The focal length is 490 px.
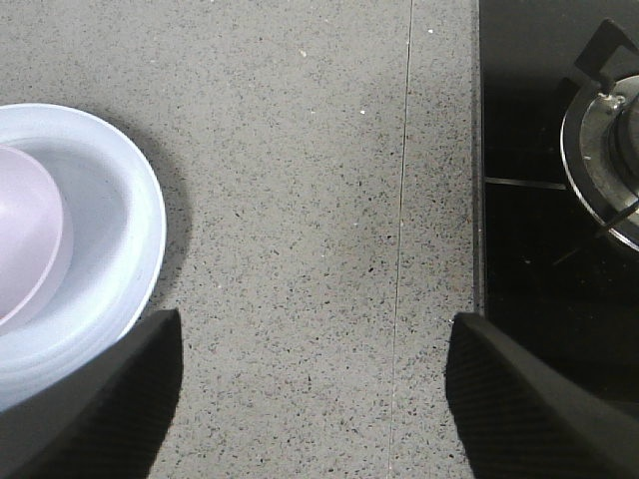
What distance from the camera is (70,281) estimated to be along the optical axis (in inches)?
13.54

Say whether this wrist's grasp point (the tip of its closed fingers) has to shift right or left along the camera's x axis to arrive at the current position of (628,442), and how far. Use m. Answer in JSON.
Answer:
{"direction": "right", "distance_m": 0.042}

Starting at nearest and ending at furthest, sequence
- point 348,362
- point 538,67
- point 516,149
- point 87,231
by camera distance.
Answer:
point 348,362 < point 87,231 < point 516,149 < point 538,67

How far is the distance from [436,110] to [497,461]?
351mm

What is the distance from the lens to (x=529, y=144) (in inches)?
15.49

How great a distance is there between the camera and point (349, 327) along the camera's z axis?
0.34m

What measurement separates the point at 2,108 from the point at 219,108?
0.16 meters

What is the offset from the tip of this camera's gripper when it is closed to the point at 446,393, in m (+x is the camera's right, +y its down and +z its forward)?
(0.031, 0.011, 0.001)

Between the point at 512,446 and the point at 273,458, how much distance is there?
0.25m

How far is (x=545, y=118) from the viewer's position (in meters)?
0.40

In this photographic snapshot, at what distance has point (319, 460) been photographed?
304 mm

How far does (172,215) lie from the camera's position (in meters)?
0.37

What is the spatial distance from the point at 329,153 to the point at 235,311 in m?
0.14

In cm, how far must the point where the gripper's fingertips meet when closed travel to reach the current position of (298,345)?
22.0

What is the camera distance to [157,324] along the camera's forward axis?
0.10 metres

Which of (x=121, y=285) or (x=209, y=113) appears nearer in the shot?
(x=121, y=285)

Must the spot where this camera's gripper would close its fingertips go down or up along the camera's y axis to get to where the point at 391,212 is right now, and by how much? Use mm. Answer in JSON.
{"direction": "up", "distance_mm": 40}

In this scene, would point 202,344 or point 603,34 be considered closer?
point 202,344

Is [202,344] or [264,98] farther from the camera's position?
[264,98]

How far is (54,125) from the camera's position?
0.38 meters

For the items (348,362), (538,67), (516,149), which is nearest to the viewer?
(348,362)

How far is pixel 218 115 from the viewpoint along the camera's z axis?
40.9 centimetres

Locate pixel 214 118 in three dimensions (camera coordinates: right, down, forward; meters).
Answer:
(-0.087, -0.088, 0.407)

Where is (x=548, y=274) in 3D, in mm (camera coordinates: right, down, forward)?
(161, 35, 350)

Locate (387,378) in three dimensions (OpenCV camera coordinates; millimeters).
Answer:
(44, 101, 325)

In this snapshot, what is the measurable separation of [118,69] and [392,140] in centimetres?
24.4

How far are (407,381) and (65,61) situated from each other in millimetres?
388
